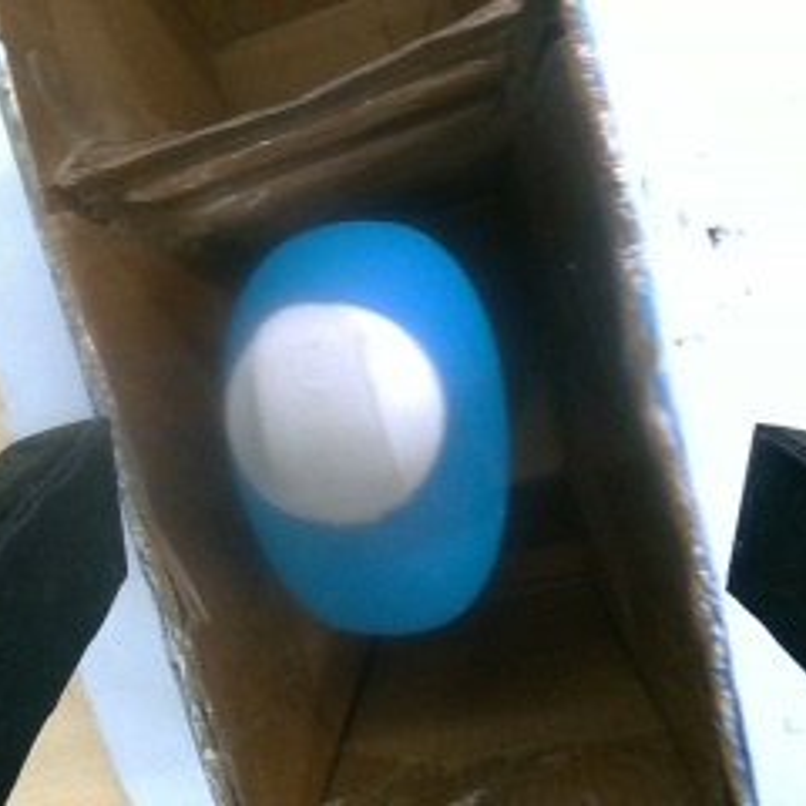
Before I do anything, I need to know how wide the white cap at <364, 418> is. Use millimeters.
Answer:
32 millimeters
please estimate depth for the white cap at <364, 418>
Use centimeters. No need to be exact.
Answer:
10 centimeters
